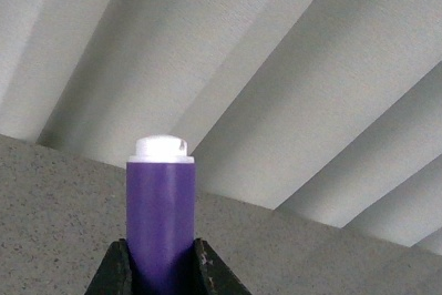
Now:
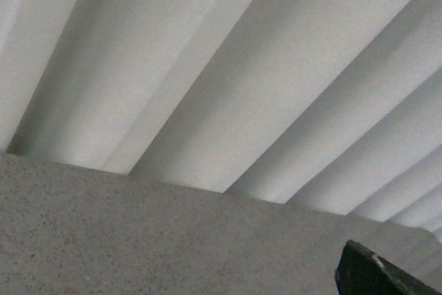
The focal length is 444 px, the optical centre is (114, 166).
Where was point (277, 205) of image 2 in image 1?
[334, 229]
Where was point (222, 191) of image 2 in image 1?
[273, 207]
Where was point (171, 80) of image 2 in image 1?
[227, 70]
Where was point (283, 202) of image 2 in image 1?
[340, 226]
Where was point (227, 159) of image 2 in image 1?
[283, 170]
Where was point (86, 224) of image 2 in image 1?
[121, 230]
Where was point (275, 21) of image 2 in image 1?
[353, 8]
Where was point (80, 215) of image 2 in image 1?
[114, 219]
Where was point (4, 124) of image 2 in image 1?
[35, 111]
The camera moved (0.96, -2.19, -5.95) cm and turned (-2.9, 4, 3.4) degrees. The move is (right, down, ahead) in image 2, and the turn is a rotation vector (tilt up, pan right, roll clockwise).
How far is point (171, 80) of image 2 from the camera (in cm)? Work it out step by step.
In image 1: (227, 70)
Lens distortion: small
With the camera's turn undone = (227, 70) rotated by (2.9, -4, -3.4) degrees = (189, 42)
Disparity in y = 42 − 80 = -38 px
Pixels from centre = 42 − 166 = -124 px
Depth = (focal length × move down − pixels from centre × move ahead) / disparity = (444 × (-2.19) − (-124) × (-5.95)) / (-38) = (-972.36 − 737.8) / (-38) = -1710.16 / (-38) = 45.0 cm
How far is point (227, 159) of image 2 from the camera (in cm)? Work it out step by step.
In image 1: (283, 170)
Lens distortion: small
With the camera's turn undone = (283, 170) rotated by (2.9, -4, -3.4) degrees = (248, 139)
Disparity in x = 248 − 227 = 21 px
Pixels from centre = 248 − 114 = 134 px
Depth = (focal length × move right − pixels from centre × move ahead) / disparity = (444 × 0.96 − 134 × (-5.95)) / 21 = (426.24 − (-797.3)) / 21 = 1223.54 / 21 = 58.3 cm
